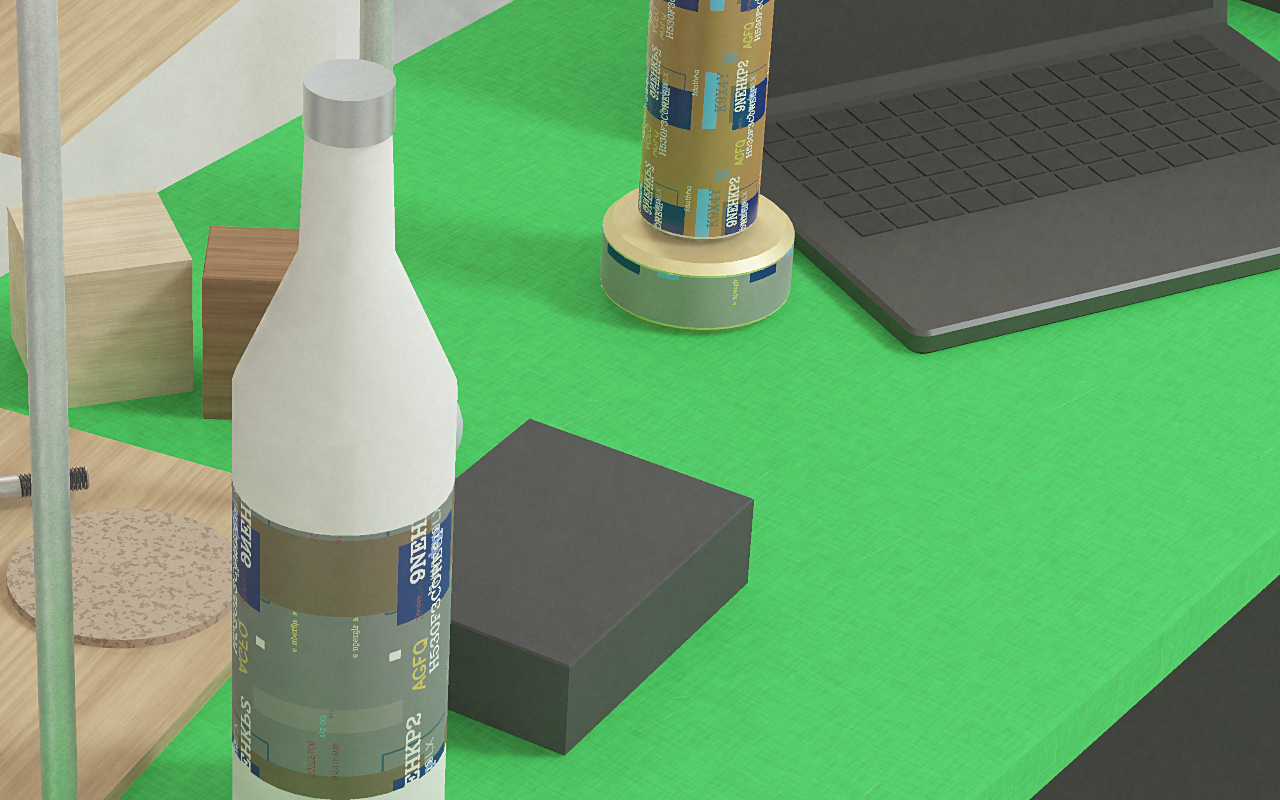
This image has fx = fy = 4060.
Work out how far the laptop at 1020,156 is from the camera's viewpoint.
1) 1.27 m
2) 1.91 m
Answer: 2
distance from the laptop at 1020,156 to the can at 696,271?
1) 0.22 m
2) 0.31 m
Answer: 1
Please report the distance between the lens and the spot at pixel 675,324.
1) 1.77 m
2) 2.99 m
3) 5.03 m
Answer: 1
